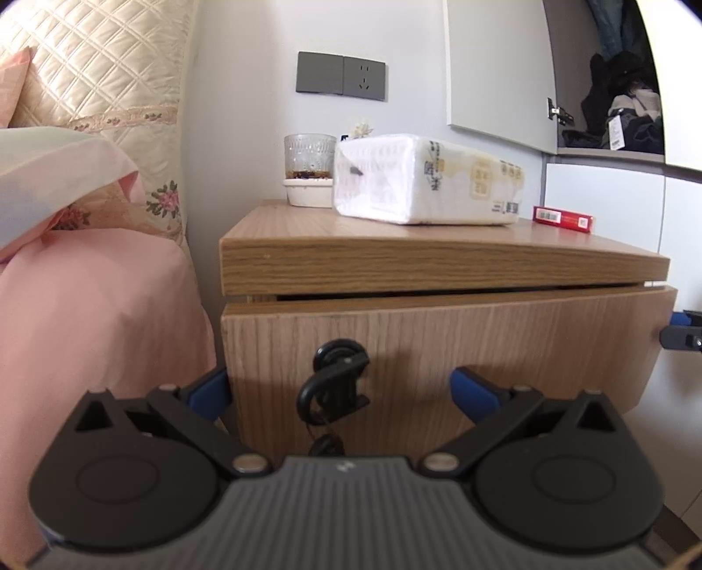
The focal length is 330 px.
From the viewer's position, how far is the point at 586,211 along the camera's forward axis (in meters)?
0.60

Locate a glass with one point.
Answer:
(309,158)

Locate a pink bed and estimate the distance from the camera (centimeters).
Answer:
(88, 307), 15.0 centimeters

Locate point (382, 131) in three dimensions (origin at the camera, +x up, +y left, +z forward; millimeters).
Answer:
(311, -65, 573)

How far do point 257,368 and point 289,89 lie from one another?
0.55m

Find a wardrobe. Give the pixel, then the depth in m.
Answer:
[614,193], 0.513 m

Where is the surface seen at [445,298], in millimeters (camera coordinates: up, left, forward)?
(-3, -44, 144)

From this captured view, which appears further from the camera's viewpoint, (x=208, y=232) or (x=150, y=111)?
(x=208, y=232)

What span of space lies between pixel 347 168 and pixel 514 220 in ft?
0.48

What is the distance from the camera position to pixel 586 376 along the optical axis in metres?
0.18

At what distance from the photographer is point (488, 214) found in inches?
8.74

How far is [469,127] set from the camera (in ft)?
1.97

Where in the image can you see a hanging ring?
[335, 376]

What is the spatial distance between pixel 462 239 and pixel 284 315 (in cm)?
9.2

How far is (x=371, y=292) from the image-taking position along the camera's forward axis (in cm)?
15.2

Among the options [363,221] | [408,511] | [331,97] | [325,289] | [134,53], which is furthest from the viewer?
[331,97]

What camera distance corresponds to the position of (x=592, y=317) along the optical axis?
162 mm

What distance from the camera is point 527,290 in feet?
0.57

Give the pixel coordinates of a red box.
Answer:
[563,219]

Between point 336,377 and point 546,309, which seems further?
point 546,309

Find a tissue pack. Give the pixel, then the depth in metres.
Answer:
(420, 184), 0.177 metres

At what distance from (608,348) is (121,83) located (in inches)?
24.10

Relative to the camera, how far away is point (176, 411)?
7.4 centimetres
